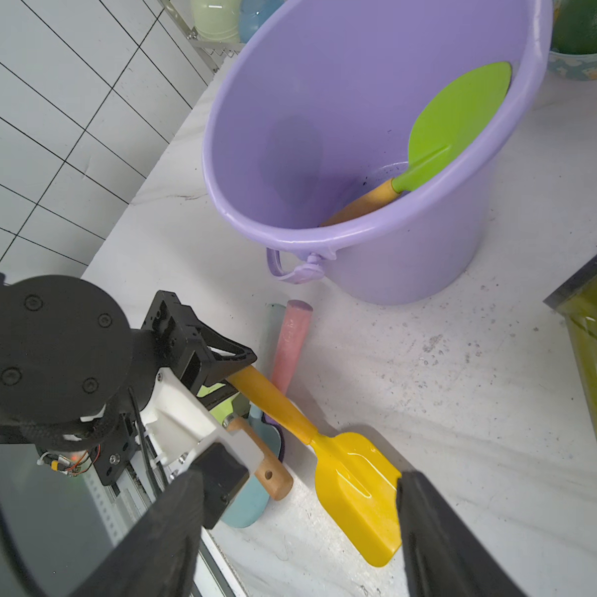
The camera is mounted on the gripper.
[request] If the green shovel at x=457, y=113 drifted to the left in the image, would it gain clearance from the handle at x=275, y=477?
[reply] no
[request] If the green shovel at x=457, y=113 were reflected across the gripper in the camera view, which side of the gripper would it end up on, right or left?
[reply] left
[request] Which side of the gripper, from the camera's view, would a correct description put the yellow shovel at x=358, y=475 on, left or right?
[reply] right
